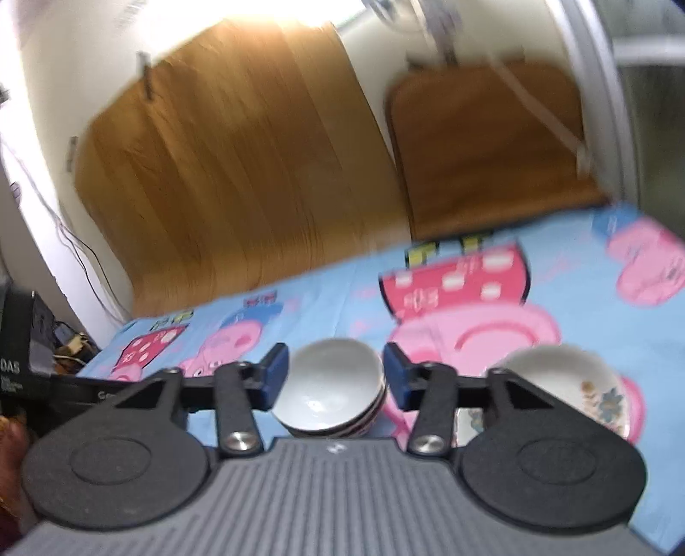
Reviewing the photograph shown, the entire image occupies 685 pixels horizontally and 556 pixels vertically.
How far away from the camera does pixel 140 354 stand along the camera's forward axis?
562mm

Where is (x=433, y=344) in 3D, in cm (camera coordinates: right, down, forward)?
(9.5, 6.7, 29.4)

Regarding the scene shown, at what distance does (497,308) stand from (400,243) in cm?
30.6

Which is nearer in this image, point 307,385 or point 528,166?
point 307,385

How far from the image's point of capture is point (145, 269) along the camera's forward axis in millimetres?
766

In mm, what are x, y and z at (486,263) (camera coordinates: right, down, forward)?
(199, -15, 383)

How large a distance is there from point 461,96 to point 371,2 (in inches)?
8.43

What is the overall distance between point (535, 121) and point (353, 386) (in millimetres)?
531

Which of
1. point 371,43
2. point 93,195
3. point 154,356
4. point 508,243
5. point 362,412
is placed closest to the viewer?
point 362,412

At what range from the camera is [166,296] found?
2.479ft

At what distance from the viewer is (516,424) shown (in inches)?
2.19

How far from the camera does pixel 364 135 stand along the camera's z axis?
53.1 cm

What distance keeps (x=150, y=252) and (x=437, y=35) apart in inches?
31.40

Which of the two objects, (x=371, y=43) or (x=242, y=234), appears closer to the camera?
(x=371, y=43)

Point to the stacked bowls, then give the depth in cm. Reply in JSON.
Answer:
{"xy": [332, 387], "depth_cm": 24.1}

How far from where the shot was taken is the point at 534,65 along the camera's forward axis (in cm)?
39.0

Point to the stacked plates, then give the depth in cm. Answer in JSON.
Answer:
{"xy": [565, 381], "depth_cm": 17.0}

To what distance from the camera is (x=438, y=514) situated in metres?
0.037

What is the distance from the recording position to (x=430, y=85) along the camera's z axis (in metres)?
0.448
